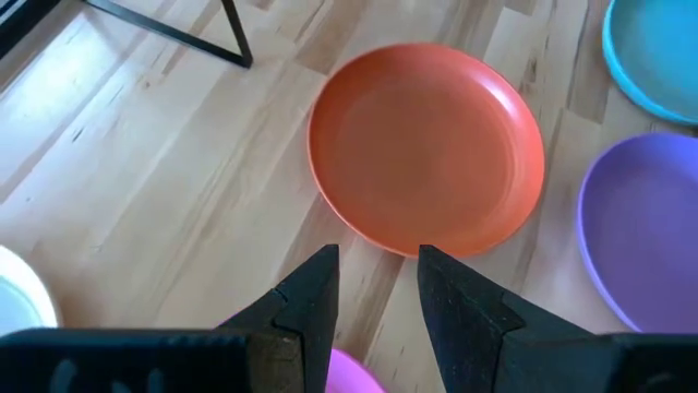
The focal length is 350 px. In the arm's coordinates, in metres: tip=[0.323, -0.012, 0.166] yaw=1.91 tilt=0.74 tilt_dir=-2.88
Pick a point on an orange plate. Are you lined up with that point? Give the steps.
Orange plate: pixel (424, 147)
Spot straight below the gripper: (349, 310)
Error right in the picture ≈ 0.067 m
Error up in the picture ≈ 0.139 m
Picture right, in the arm's axes = (cos(yaw), sin(yaw)) = (cos(1.91), sin(1.91)) = (-0.333, 0.943)
Picture up, in the arm's axes = (-sin(yaw), cos(yaw)) = (-0.943, -0.333)
Move = error right × picture right + error up × picture up = 0.067 × (-0.333, 0.943) + 0.139 × (-0.943, -0.333) = (-0.153, 0.017) m
New position = tip + move = (0.323, -0.012) + (-0.153, 0.017) = (0.170, 0.005) m
Length of the move = √((-0.153)² + 0.017²) = 0.154 m
Lined up (within 0.02 m)? 0.154 ≥ 0.02, so no
